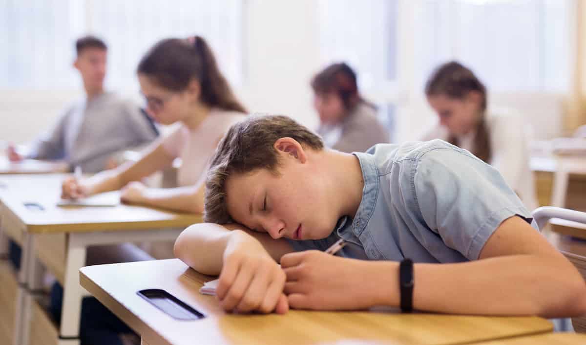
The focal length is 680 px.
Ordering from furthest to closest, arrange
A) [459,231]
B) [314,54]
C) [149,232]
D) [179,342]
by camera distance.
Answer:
[314,54] > [149,232] > [459,231] > [179,342]

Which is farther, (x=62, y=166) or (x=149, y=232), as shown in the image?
(x=62, y=166)

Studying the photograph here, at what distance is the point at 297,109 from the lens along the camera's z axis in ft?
19.9

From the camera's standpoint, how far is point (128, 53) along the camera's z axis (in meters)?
5.28

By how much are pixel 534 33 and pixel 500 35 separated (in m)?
0.39

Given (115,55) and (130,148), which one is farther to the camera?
(115,55)

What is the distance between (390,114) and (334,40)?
91 centimetres

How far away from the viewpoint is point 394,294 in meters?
0.87

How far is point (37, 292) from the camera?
236 centimetres

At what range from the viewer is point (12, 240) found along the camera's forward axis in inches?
131

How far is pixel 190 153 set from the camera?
7.90 ft

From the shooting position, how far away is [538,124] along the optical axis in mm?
6699

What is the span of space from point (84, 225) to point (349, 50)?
16.0 ft

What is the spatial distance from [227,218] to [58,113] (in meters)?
4.29

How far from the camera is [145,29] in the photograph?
534 centimetres

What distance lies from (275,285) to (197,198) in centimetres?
106

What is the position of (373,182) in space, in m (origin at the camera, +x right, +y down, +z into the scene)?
(0.14, 0.02, 1.13)

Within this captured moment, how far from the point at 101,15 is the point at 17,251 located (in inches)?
98.6

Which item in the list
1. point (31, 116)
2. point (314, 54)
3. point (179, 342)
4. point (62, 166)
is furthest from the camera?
point (314, 54)

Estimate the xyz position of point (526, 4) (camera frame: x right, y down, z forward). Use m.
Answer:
(2.29, -1.64, 6.64)

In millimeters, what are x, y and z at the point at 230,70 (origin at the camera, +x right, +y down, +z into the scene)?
(-531, -869, 5785)

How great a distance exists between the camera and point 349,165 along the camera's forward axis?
1154 millimetres

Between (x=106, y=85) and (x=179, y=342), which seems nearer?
(x=179, y=342)
